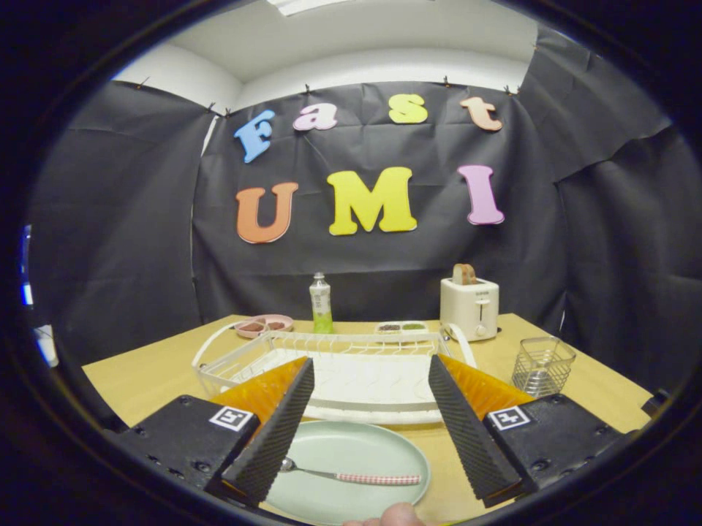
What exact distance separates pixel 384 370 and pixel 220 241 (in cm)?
91.7

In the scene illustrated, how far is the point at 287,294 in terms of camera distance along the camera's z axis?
926 mm

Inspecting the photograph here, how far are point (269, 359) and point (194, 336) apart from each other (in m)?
0.38

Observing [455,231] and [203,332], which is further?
[455,231]

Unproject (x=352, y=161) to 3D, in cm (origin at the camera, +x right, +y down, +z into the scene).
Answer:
(-0.2, -48.6, 90.4)

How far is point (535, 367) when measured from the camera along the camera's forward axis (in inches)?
8.09

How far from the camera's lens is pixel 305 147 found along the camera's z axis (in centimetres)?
93.1

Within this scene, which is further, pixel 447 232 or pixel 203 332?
pixel 447 232

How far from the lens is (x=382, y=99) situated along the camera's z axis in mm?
885

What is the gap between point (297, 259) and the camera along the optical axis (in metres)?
0.93

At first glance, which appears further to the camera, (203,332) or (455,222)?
(455,222)

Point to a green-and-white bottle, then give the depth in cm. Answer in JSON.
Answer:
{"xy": [320, 303], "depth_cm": 64.1}

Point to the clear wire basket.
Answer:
(543, 365)

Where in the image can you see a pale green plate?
[353, 446]

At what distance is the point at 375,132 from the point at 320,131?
0.827 ft

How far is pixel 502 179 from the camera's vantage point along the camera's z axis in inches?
31.11

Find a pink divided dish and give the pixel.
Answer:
[264, 325]

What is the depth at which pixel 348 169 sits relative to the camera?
90.5cm

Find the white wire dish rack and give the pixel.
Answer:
(338, 365)

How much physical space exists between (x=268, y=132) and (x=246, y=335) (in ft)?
3.44

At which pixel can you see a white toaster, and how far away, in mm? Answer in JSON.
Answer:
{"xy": [470, 307], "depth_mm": 505}

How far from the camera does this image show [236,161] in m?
0.98

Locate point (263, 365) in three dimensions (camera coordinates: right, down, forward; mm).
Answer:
(-180, 231, 405)
